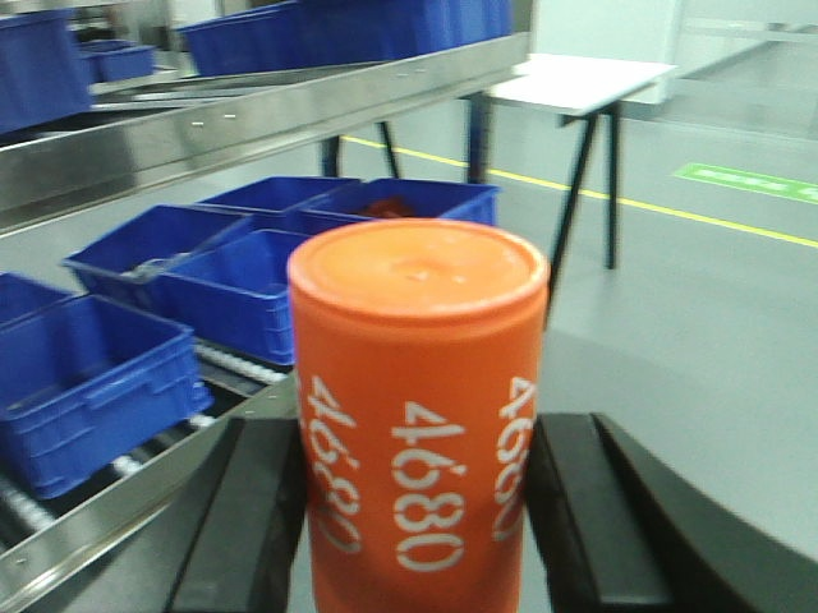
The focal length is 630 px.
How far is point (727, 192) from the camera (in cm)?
315.0
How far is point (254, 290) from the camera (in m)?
1.46
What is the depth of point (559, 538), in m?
0.09
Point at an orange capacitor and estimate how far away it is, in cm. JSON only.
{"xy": [416, 385], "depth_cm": 8.9}
